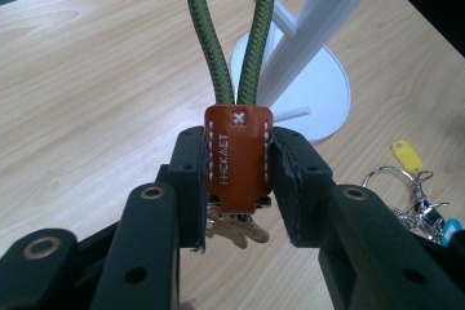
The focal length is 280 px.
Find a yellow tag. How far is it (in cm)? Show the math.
Location: (410, 160)
Edges: (397, 142), (417, 171)
Apparent size = √((417 − 397)² + (171 − 142)²) = 35 px
True size ≈ 4.5 cm
Distance from the camera = focal length × true size ÷ apparent size = 280 × 4.5 ÷ 35 = 36.0 cm
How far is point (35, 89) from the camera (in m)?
0.280
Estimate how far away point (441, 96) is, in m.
0.446
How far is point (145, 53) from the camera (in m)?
0.326
